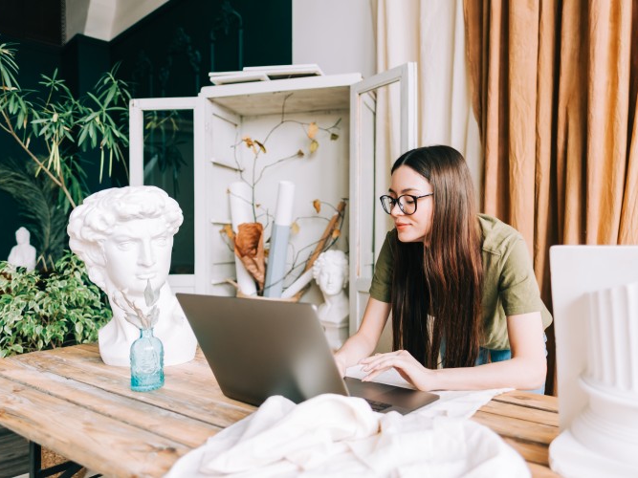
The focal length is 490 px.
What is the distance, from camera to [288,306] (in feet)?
2.76

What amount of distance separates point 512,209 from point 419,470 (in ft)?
5.27

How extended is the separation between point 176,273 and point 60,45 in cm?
342

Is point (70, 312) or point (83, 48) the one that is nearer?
point (70, 312)

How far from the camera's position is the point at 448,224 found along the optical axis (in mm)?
1490

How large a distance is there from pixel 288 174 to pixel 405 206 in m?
1.87

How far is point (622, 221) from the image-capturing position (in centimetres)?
180

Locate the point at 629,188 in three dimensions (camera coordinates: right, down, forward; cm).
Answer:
(115, -19, 178)

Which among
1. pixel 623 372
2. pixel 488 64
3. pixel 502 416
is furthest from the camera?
pixel 488 64

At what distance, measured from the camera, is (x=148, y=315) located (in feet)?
3.99

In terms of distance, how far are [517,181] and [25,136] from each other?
4.16m

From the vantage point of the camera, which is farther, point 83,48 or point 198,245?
point 83,48

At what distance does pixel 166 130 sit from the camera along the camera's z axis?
118 inches

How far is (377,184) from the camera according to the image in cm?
257

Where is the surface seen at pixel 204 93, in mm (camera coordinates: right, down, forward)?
(-673, -857, 2901)

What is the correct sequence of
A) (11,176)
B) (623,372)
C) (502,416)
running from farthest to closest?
(11,176), (502,416), (623,372)

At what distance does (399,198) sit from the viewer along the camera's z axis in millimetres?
1517

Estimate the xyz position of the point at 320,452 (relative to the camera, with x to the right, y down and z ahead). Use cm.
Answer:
(0, 32, 73)

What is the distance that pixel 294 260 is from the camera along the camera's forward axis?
10.7ft

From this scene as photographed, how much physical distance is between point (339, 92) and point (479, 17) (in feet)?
2.65

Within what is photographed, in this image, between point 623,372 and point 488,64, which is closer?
point 623,372

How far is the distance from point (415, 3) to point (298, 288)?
172cm

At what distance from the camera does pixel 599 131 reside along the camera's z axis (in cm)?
182
